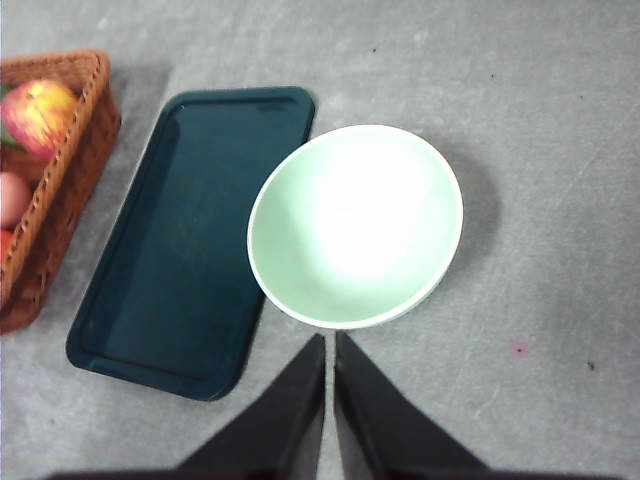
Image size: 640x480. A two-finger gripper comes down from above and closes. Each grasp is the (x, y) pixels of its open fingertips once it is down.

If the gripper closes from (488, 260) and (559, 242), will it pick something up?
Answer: No

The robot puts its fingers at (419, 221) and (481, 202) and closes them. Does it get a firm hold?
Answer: Yes

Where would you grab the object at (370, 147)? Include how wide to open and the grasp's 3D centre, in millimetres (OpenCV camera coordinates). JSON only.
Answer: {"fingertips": [[242, 284], [317, 264]], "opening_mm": 57, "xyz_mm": [-34, 25, 314]}

